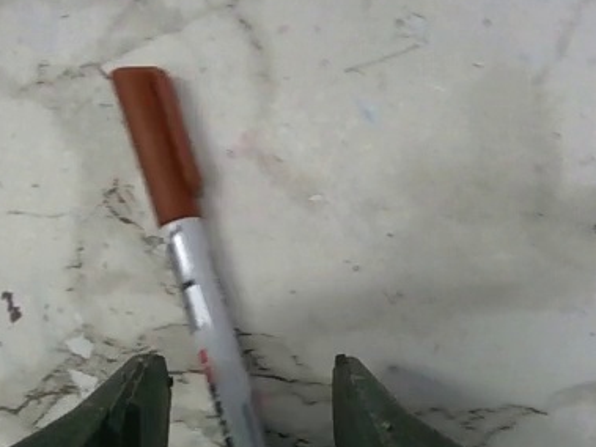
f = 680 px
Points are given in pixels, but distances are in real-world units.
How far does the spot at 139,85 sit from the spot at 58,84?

3.3 centimeters.

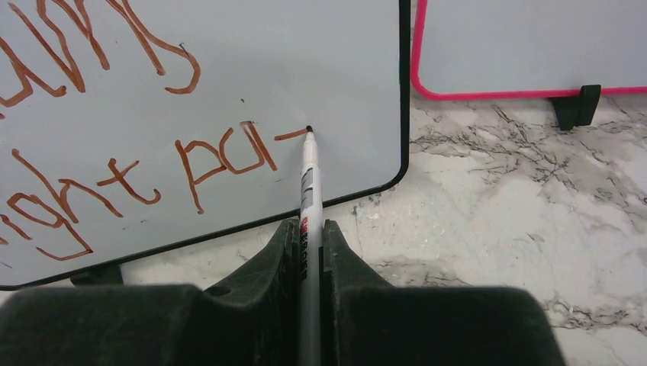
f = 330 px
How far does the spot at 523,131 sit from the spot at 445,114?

6.8 centimeters.

